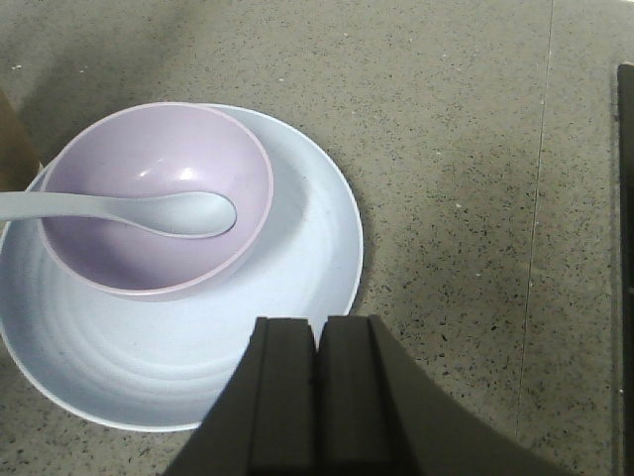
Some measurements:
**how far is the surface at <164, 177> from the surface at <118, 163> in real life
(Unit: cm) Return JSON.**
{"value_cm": 3.0}

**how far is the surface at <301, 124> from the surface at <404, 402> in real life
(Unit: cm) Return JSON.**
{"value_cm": 33.0}

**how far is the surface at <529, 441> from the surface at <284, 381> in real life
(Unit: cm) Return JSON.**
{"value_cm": 24.4}

